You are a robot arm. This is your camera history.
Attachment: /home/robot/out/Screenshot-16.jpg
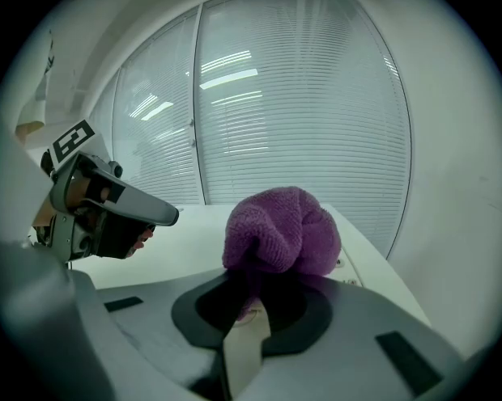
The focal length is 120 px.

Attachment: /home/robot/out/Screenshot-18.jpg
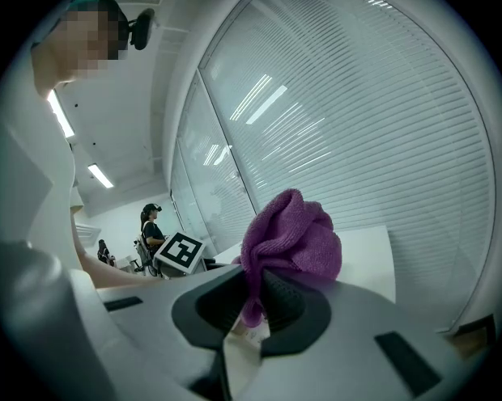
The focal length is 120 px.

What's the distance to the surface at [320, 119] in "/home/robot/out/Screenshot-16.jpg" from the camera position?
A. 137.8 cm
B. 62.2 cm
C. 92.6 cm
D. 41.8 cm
D

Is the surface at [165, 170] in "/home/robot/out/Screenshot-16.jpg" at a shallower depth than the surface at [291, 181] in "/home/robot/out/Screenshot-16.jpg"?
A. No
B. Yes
A

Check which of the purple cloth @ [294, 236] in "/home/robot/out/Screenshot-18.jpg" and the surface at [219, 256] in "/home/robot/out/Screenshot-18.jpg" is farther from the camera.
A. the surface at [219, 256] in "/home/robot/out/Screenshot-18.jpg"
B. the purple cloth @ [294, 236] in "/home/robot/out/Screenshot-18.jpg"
A

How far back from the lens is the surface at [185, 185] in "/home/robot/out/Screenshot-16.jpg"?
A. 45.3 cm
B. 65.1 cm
B

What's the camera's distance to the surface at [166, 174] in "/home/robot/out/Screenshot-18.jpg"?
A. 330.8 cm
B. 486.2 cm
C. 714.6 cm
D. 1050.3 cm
A

